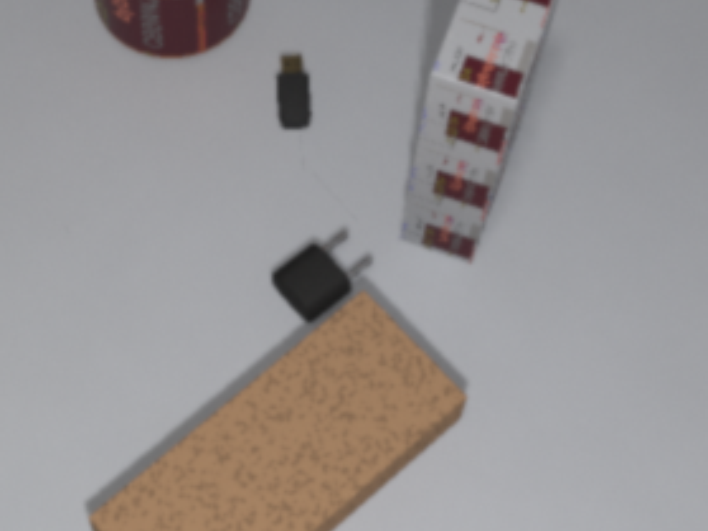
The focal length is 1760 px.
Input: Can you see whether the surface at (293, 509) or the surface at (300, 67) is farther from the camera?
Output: The surface at (300, 67).
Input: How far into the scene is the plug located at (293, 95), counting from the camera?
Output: About 948 millimeters.
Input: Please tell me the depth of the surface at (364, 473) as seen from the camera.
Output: About 839 millimeters.
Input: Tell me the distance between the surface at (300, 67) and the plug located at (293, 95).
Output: About 20 millimeters.
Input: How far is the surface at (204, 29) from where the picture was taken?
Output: About 938 millimeters.
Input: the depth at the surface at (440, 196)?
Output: About 868 millimeters.
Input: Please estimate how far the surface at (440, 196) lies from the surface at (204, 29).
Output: About 169 millimeters.
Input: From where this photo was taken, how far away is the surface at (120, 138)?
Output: About 943 millimeters.
